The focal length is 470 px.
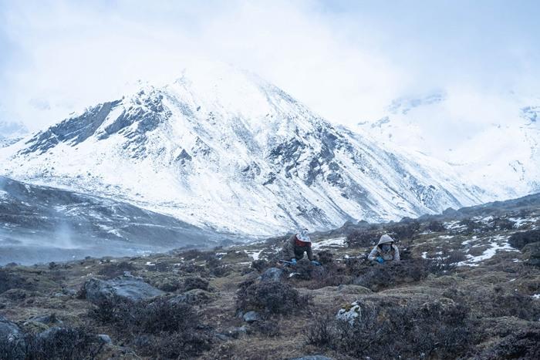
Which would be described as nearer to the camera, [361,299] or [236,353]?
[236,353]

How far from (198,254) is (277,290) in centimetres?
2968

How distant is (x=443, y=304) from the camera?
9.53 meters

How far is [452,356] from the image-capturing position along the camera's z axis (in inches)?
294

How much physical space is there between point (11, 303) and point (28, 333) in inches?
355

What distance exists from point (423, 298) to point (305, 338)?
354 cm

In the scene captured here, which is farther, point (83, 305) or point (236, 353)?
point (83, 305)

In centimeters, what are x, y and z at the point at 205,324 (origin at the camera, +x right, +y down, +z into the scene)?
(-146, 327, 1071)

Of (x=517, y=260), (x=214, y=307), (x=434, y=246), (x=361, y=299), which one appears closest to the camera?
(x=361, y=299)

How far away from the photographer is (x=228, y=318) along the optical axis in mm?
11391

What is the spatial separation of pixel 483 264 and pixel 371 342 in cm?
1212

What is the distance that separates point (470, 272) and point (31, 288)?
1838 cm

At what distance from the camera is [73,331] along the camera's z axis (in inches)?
326

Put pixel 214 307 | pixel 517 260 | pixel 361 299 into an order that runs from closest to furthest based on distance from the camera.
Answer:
pixel 361 299 < pixel 214 307 < pixel 517 260

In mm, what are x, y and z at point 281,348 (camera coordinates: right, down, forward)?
(219, 3085, 8656)

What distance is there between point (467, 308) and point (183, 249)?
64517 mm

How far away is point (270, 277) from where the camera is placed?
15.8 m

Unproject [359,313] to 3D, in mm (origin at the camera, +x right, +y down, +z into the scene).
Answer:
(1761, 2638, 9328)

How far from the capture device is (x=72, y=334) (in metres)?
8.12

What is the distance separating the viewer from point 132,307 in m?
11.0

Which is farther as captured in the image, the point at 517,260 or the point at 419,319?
the point at 517,260

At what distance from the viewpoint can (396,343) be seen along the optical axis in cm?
761

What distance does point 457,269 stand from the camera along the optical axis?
17.6m
